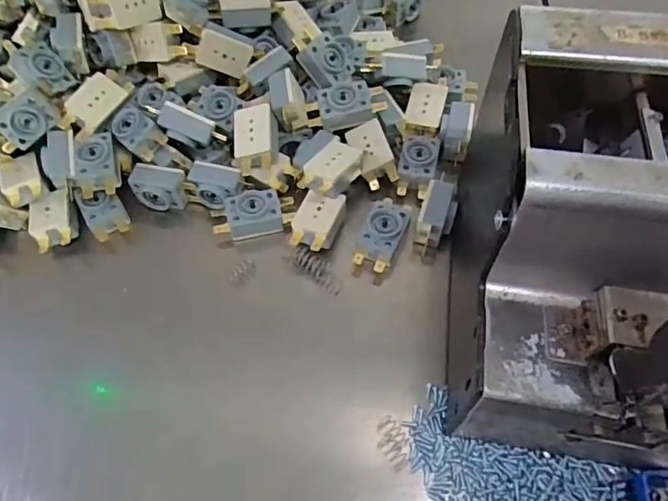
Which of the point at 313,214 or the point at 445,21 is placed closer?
the point at 313,214

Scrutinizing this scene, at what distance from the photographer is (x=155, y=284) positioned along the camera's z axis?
0.356 meters

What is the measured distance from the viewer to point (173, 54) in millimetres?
372

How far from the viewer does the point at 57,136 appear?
35.0cm

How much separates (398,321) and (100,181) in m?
0.223

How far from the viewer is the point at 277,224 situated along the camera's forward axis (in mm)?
352

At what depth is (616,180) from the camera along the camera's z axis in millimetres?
195

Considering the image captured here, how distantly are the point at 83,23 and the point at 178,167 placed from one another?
0.129 metres

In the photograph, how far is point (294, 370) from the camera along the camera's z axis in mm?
322

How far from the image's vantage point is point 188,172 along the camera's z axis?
1.180 feet

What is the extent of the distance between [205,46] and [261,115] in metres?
0.071

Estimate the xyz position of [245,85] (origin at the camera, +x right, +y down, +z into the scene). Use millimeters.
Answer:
(-69, -128, 394)

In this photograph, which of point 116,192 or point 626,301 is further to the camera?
point 116,192

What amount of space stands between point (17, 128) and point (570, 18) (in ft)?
1.118

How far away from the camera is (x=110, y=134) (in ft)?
1.166

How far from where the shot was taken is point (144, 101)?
0.375 meters

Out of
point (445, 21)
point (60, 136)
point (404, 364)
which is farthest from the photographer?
point (445, 21)

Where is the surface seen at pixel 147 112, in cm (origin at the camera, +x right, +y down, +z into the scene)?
(-13.3, -9.8, 35.8)

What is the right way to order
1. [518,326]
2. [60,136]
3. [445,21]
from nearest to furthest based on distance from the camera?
[518,326] → [60,136] → [445,21]

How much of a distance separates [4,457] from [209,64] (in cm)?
28.8

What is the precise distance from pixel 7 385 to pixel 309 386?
0.183 m

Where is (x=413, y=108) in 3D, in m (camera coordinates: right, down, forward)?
(0.060, -0.108, 0.393)

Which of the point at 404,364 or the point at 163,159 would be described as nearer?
the point at 404,364
